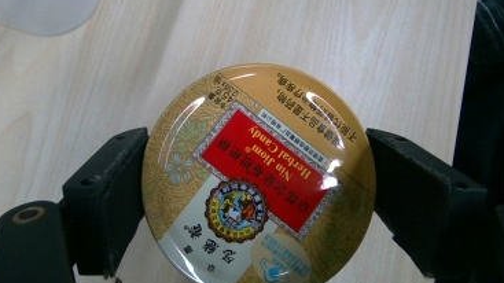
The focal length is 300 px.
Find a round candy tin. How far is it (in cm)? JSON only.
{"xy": [258, 169], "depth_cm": 8.3}
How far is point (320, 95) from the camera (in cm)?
8.6
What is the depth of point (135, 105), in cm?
16.4
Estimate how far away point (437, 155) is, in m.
0.173
